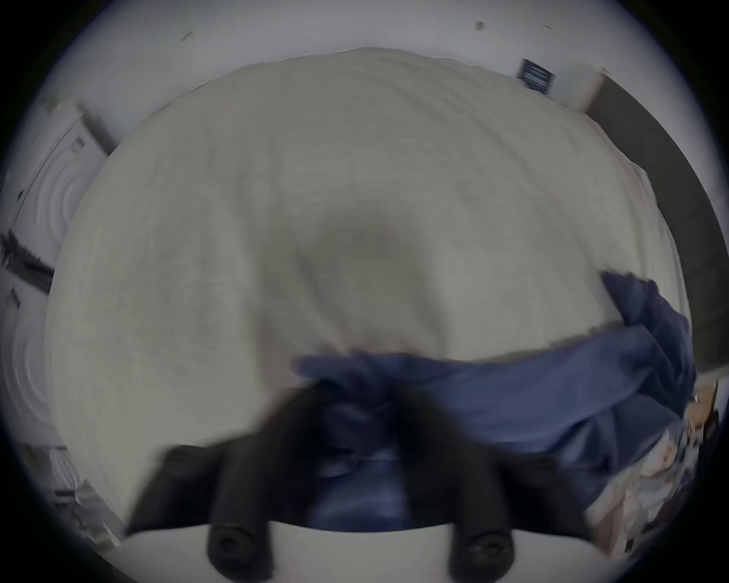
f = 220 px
Guess how far the spot at pixel (362,254) is from the lens. Round it. approx. 13 cm
depth of the spot at pixel (535,292)
Round it. approx. 13 cm
Measure the straight-line distance from the spot at pixel (241,170) to the spot at pixel (251,360). Round it. approx. 17 cm
I need to know which is nearer the camera, the spot at pixel (245,311) or the spot at pixel (469,147). the spot at pixel (245,311)
Give me the range from the camera to the spot at pixel (241,170). Round it. approx. 16 cm
In this picture, how far from the camera is the spot at pixel (341,256)? Round it. approx. 13 cm
